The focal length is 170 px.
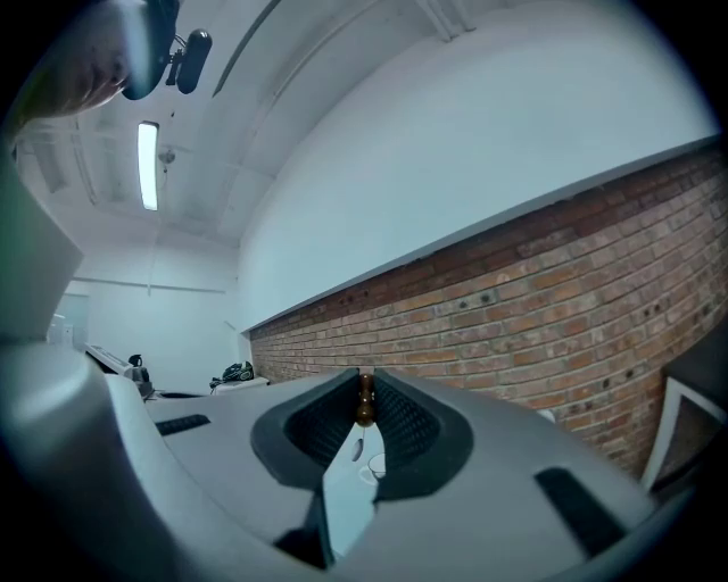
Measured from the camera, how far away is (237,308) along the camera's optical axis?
247.5 cm

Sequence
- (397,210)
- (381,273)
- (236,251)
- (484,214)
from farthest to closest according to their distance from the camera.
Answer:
(236,251) → (381,273) → (397,210) → (484,214)

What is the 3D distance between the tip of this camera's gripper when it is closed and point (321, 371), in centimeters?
116.4

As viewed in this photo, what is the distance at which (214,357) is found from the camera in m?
2.028

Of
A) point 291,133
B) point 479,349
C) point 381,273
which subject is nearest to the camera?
point 479,349

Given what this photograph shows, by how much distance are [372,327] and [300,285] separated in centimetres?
54.4

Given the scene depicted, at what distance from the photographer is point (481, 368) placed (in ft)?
1.680

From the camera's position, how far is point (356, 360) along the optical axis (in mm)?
898

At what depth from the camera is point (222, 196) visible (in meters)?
1.751

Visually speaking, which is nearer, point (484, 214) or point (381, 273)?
point (484, 214)

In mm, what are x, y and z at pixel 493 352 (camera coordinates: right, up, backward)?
(445, -228, -495)

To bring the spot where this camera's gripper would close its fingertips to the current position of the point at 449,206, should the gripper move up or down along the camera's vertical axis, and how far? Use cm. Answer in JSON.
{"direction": "up", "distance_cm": 32.2}

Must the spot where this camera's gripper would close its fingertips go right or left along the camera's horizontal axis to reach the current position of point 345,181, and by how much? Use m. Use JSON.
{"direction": "left", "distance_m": 0.102}

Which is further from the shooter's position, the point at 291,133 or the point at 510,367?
the point at 291,133

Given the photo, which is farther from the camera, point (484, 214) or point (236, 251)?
point (236, 251)

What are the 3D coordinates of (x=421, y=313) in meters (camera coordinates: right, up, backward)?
(0.235, -0.107, -0.689)

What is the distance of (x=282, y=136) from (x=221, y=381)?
2.837 m

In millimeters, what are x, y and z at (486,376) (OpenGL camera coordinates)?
(432, -319, -496)

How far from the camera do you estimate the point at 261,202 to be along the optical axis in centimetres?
203.5

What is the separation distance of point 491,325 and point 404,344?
36.3 cm

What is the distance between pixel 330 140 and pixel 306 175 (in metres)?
0.327

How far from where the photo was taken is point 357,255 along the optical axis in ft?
2.477

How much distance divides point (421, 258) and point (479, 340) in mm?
393

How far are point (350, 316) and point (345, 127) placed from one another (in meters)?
1.270

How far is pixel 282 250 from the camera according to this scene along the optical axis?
131.0 centimetres

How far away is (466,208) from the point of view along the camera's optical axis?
46.8cm

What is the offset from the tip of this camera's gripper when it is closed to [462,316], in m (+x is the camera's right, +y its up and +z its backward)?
(0.367, -0.055, -0.474)
